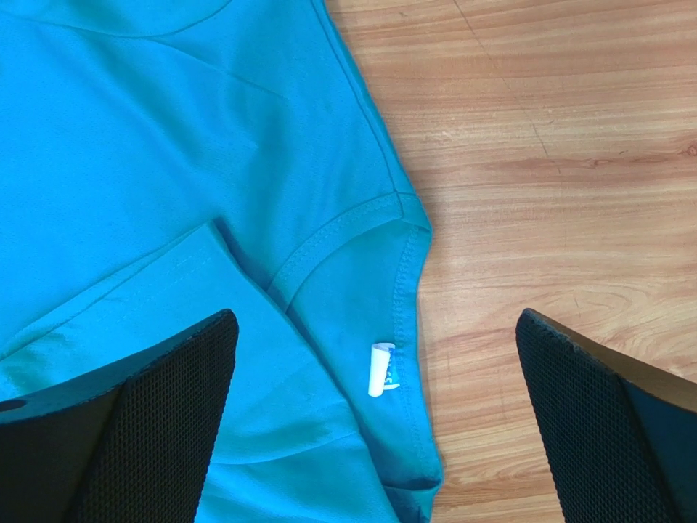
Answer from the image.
Q1. Find out if the white neck label at <382, 367> is farther than 13 cm from the camera
Return a boolean.
A1. true

Q2. What is the distance between the camera and the surface at <268, 322> in cm?
A2. From where the picture was taken, the surface at <268, 322> is about 25.8 cm away.

Q3. Judging from the image, how far is the white neck label at <382, 367> from the surface at <235, 408> in cm?
A3. The white neck label at <382, 367> and the surface at <235, 408> sit about 8.6 cm from each other.

Q4. Compute the depth of the surface at <46, 266> in camera coordinates. [cm]
A4. The camera is separated from the surface at <46, 266> by 25.7 cm.

